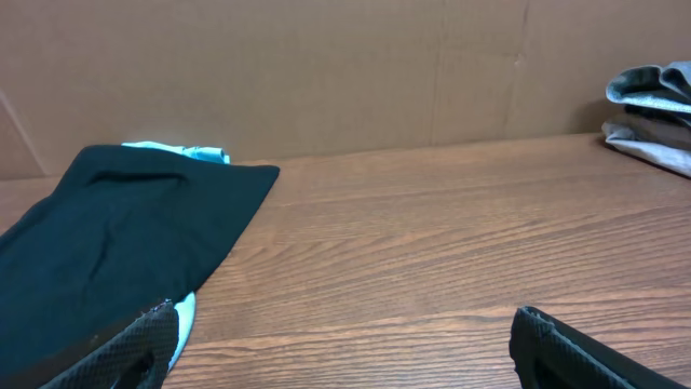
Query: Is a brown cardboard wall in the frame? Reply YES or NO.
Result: YES
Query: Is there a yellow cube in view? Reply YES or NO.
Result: NO
